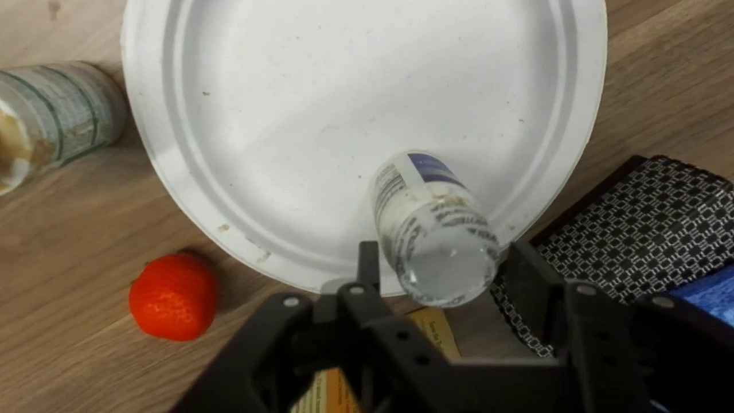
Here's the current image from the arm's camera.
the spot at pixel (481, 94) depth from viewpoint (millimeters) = 215
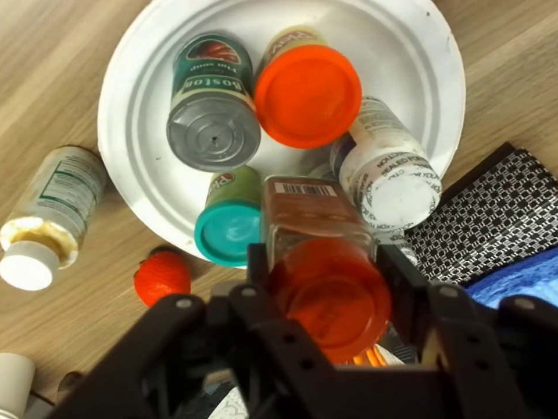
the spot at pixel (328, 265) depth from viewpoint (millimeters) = 146
